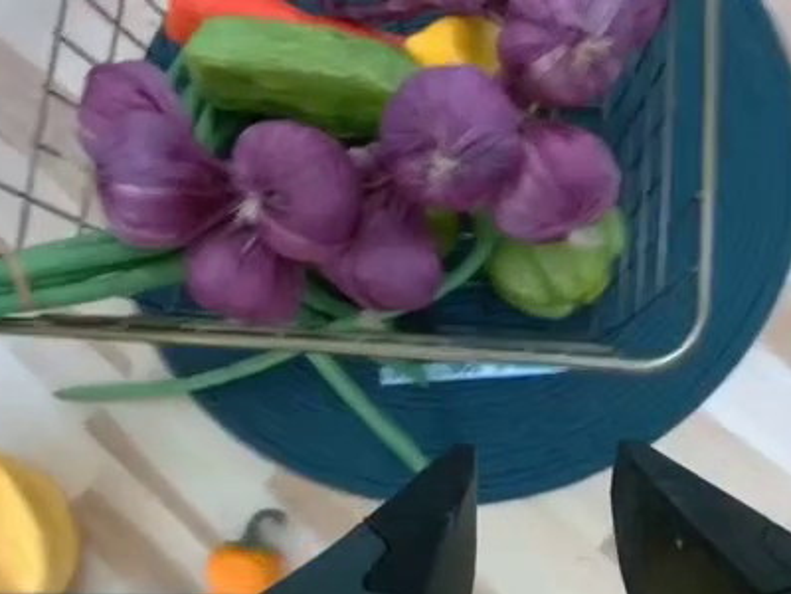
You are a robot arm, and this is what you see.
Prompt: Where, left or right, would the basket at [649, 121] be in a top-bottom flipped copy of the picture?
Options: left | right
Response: right

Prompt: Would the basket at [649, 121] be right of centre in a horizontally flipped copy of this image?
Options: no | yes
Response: no

